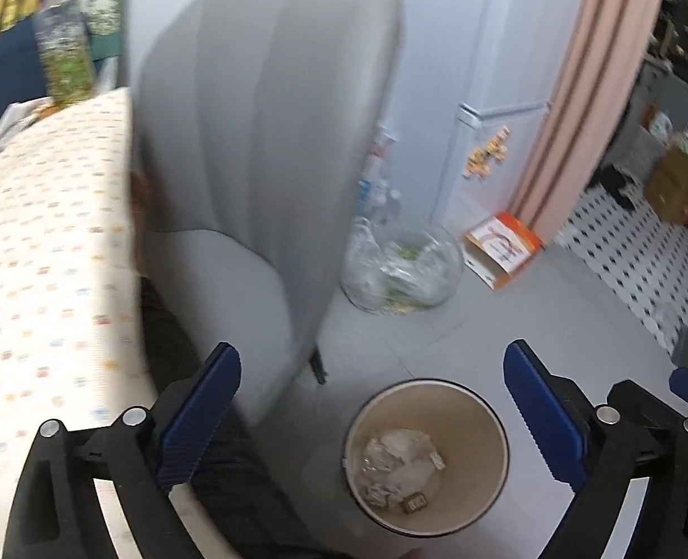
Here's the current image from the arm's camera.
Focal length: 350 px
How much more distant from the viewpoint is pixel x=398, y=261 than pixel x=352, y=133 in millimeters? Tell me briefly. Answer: Close to 647mm.
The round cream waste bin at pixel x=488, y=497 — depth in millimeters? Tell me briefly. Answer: 390mm.
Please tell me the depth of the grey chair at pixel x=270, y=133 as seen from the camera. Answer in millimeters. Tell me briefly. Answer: Close to 437mm.
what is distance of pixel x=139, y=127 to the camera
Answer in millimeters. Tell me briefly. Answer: Roughly 487mm.
